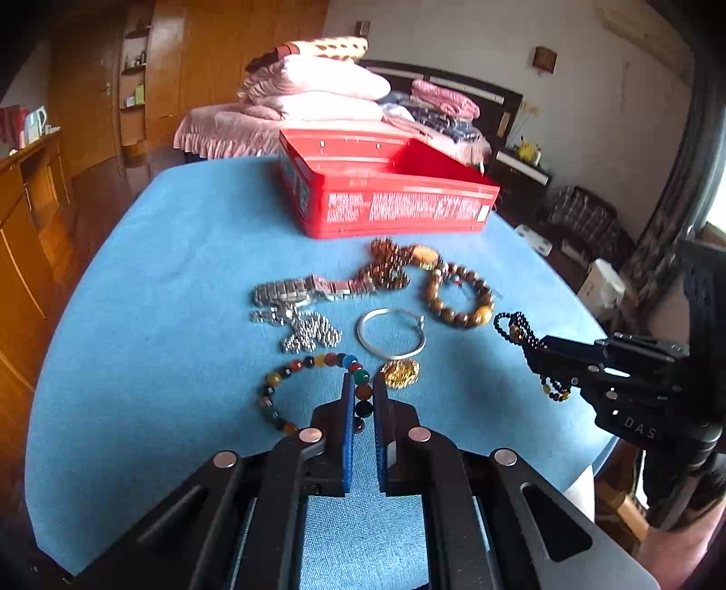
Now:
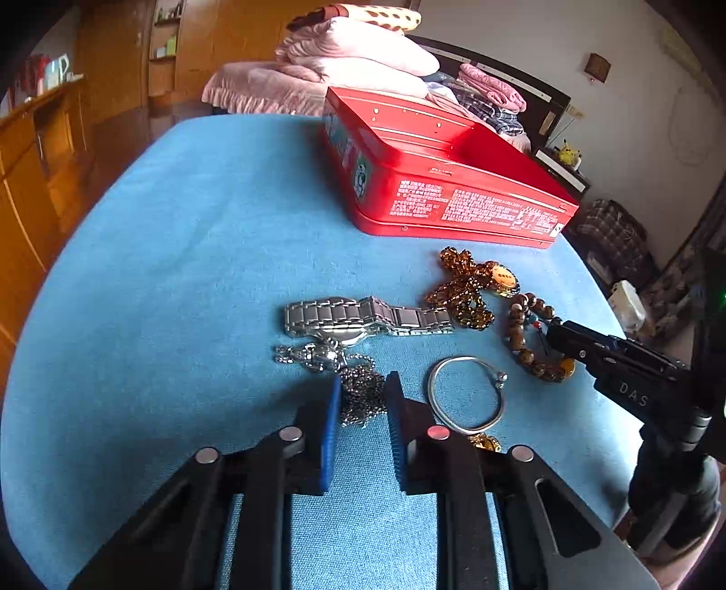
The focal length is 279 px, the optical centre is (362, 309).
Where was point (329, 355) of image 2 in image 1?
[287, 314]
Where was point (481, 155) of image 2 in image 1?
[418, 164]
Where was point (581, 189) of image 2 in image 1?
[544, 182]
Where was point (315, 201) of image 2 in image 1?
[274, 221]
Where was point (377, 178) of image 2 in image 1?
[312, 196]
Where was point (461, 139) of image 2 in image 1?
[399, 155]
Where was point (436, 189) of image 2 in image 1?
[358, 197]
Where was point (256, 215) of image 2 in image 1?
[231, 236]
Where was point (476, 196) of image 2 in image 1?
[393, 196]
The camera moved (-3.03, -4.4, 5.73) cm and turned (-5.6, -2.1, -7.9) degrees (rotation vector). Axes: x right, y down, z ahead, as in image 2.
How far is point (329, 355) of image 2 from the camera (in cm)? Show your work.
Same point in image 1: (287, 314)
Lens distortion: small
Without the rotation = (287, 314) rotated by (5.6, 2.1, 7.9) degrees = (299, 277)
Parallax in y = 277 - 355 = -78 px
Pixels from centre = 277 - 309 = -32 px
Depth = (focal length * move down - pixels from centre * move ahead) / parallax = (279 * (-4.4) - (-32) * 5.73) / (-78) = (-1227.6 - (-183.36)) / (-78) = -1044.24 / (-78) = 13.4 cm
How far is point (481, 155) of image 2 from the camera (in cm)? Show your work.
Same point in image 1: (418, 164)
Lens distortion: too large to triangulate
Depth by eye ≈ 35.2 cm
